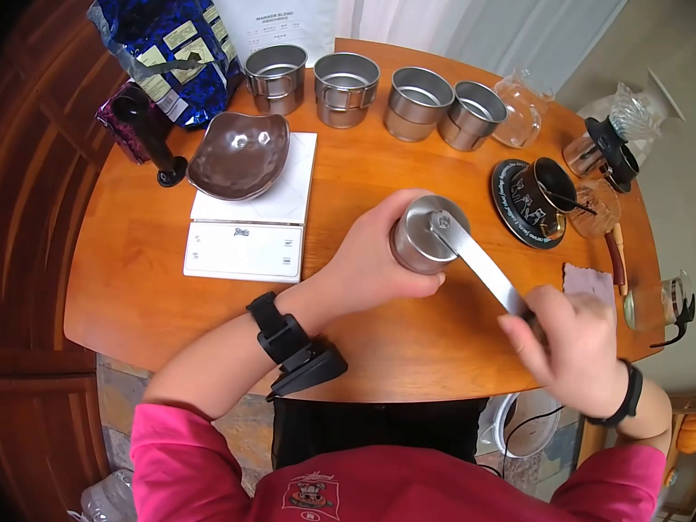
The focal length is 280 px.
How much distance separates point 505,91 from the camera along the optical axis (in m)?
0.318

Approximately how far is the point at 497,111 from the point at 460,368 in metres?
0.354

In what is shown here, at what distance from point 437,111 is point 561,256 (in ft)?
0.923

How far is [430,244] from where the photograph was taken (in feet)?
0.586

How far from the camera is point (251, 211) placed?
282 millimetres

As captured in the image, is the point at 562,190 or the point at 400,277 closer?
the point at 400,277

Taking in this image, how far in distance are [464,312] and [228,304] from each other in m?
0.263

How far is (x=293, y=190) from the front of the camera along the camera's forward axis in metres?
0.291

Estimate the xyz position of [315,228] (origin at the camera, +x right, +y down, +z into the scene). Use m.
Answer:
(-0.037, -0.036, 0.314)

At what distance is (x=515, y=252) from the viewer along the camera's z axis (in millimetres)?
330

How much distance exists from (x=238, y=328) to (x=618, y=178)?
0.775 metres

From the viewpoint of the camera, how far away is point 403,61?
15.92 inches

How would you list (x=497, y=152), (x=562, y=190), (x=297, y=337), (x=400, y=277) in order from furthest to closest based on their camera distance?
(x=497, y=152), (x=562, y=190), (x=297, y=337), (x=400, y=277)

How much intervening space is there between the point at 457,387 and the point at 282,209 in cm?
27.5

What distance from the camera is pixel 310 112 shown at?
0.365m

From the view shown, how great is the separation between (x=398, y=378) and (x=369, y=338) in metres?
0.055

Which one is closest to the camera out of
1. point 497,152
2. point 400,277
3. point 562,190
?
point 400,277

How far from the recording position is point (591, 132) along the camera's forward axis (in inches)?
11.95

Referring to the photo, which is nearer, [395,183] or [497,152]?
[395,183]

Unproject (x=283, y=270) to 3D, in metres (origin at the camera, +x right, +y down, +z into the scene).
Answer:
(-0.064, 0.010, 0.275)

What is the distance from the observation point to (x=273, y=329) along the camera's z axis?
0.211 m

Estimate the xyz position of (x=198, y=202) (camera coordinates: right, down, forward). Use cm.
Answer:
(-16.8, -6.6, 27.9)
